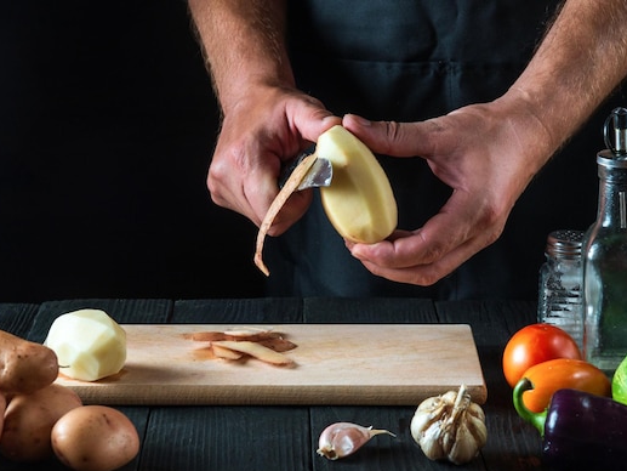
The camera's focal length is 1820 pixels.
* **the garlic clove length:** 0.049 metres
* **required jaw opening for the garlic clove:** 0.021 metres
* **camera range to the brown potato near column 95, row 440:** 1.149 metres
